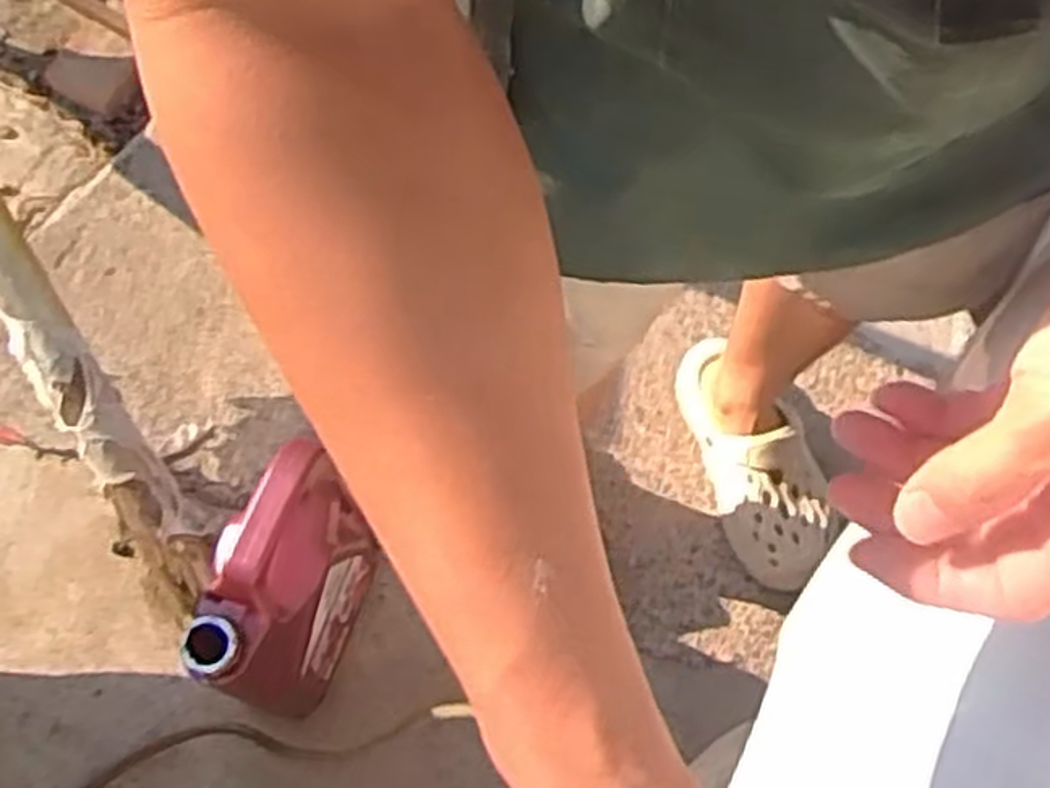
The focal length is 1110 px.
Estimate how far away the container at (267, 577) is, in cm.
102.5
